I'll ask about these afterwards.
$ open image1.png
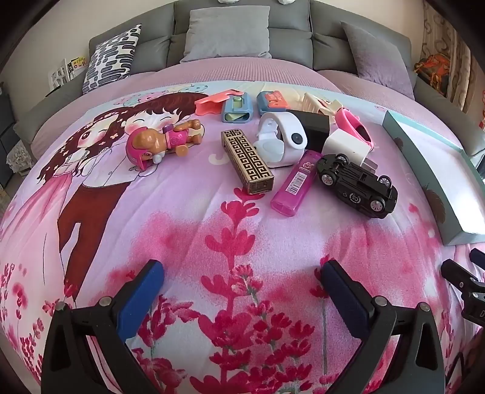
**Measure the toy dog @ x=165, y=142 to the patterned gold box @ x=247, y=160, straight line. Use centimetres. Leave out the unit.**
8.0

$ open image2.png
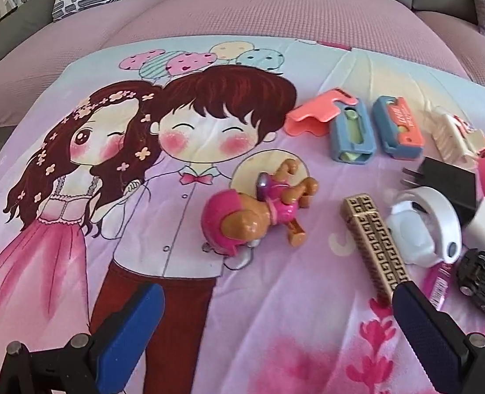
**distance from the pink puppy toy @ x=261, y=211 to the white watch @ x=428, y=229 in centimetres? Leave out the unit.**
13.2

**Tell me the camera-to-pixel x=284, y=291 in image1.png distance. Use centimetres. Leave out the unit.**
9.5

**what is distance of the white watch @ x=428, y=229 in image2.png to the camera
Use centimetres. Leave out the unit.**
17.1

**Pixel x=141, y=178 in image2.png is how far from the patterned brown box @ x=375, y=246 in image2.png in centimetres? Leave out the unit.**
18.3

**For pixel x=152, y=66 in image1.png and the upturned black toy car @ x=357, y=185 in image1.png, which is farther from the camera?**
pixel x=152, y=66 in image1.png

